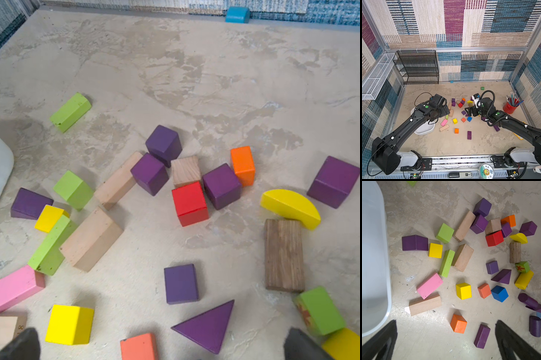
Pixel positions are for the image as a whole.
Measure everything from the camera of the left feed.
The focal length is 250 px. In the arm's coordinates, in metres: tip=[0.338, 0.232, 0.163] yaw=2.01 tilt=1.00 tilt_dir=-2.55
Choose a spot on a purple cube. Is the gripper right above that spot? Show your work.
Purple cube: at (180, 285)
Spot straight below the gripper: (203, 354)
Offset right in the picture ≈ -0.016 m
Offset up in the picture ≈ 0.053 m
Picture right, in the arm's axes = (cos(yaw), sin(yaw)) = (cos(2.01), sin(2.01)) = (-0.425, 0.905)
Picture up, in the arm's axes = (-sin(yaw), cos(yaw)) = (-0.905, -0.425)
Move = offset right × picture right + offset up × picture up = -0.016 × (-0.425, 0.905) + 0.053 × (-0.905, -0.425) = (-0.041, -0.037) m
Target = tip + move = (0.338, 0.232) + (-0.041, -0.037) = (0.297, 0.195) m
Distance to move = √((-0.041)² + (-0.037)²) = 0.055 m
Lined up (within 0.02 m)? 0.055 ≥ 0.02, so no
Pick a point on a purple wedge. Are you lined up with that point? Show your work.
Purple wedge: at (207, 325)
Spot straight below the gripper: (203, 354)
Offset right in the picture ≈ 0.008 m
Offset up in the picture ≈ 0.019 m
Picture right, in the arm's axes = (cos(yaw), sin(yaw)) = (cos(2.01), sin(2.01)) = (-0.425, 0.905)
Picture up, in the arm's axes = (-sin(yaw), cos(yaw)) = (-0.905, -0.425)
Move = offset right × picture right + offset up × picture up = 0.008 × (-0.425, 0.905) + 0.019 × (-0.905, -0.425) = (-0.021, -0.001) m
Target = tip + move = (0.338, 0.232) + (-0.021, -0.001) = (0.317, 0.231) m
Distance to move = √((-0.021)² + (-0.001)²) = 0.021 m
Lined up (within 0.02 m)? 0.021 ≥ 0.02, so no
